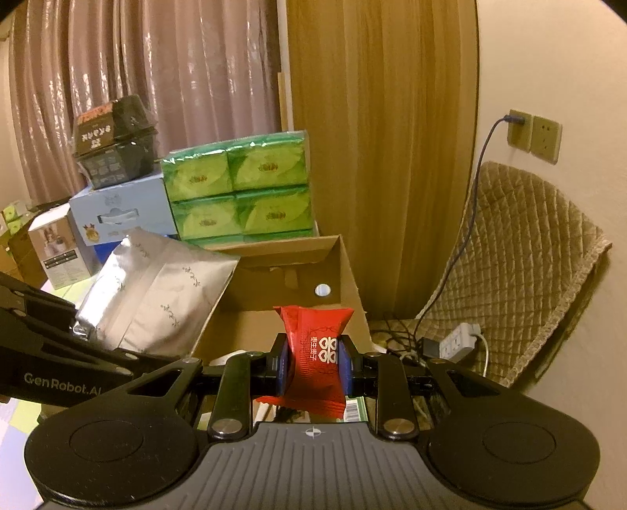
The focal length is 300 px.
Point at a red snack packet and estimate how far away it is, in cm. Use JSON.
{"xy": [315, 353], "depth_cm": 13.4}
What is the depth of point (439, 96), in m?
0.614
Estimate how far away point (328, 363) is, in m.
0.133
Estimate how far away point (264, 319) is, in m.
0.477
